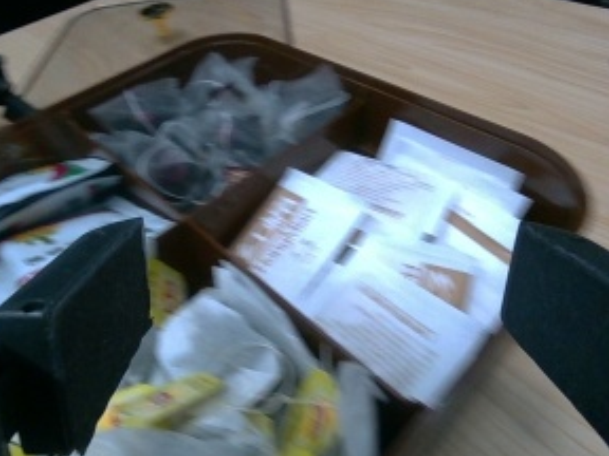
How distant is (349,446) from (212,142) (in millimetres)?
175

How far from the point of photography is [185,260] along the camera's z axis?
0.202m

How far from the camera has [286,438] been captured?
5.49 inches

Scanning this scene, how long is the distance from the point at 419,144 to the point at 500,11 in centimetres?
28.5

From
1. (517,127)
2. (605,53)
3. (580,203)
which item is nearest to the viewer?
(580,203)

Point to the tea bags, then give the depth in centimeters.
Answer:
(235, 393), 14.6 centimeters

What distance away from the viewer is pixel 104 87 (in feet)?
0.886

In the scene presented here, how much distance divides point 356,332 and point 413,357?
0.023 m

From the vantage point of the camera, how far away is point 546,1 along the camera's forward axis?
1.462 ft

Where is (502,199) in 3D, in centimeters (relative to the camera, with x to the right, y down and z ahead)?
(9.0, -1.3, 21.5)

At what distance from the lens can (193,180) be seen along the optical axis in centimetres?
23.5

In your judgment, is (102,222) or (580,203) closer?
(580,203)

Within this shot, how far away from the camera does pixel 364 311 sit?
0.610 ft

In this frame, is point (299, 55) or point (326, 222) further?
point (299, 55)

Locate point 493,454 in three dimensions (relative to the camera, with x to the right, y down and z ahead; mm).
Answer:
(70, 85, 175)

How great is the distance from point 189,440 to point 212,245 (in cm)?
7.7

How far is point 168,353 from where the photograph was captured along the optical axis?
17.2 cm

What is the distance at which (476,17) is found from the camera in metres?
0.434
